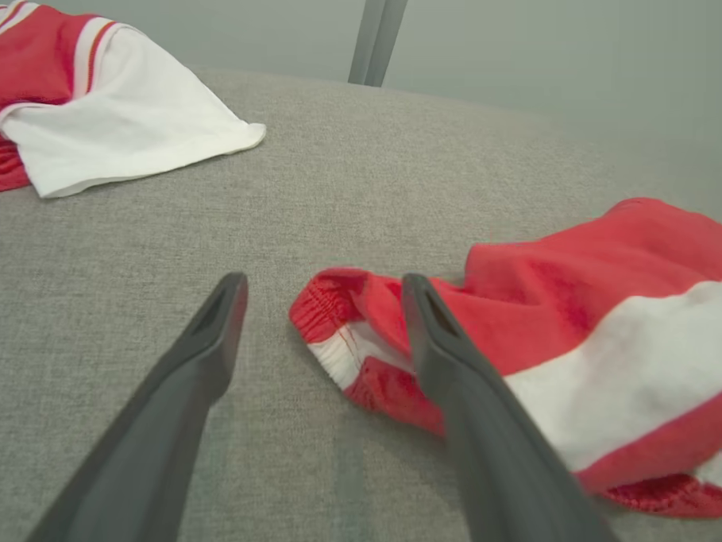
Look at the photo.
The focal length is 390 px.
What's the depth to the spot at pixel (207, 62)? Approx. 549 millimeters.
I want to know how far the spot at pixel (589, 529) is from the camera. Approx. 57 millimeters.
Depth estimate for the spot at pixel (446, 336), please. Approx. 89 millimeters.
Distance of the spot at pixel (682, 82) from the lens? Approx. 838 millimeters.
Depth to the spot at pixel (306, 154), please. Approx. 245 millimeters.
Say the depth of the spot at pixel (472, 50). Approx. 664 millimeters.
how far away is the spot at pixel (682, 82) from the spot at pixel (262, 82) Approx. 944 millimeters.
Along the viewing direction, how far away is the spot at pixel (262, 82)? Approx. 296 millimeters.
